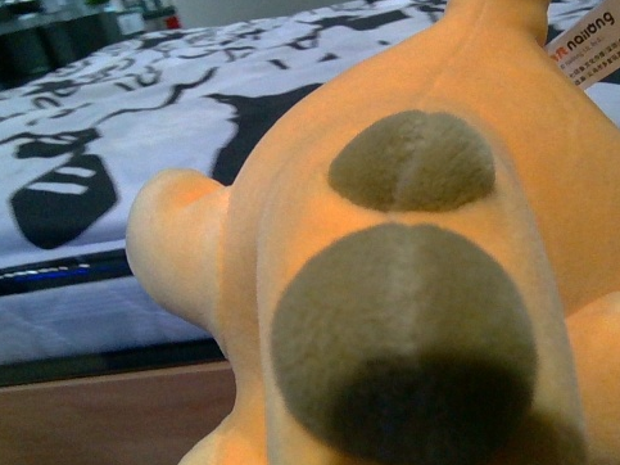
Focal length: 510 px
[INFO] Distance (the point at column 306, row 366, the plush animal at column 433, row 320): 0.8 in
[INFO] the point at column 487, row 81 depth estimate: 4.9 in
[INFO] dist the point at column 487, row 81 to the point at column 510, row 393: 3.3 in
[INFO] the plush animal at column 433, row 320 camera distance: 2.7 in
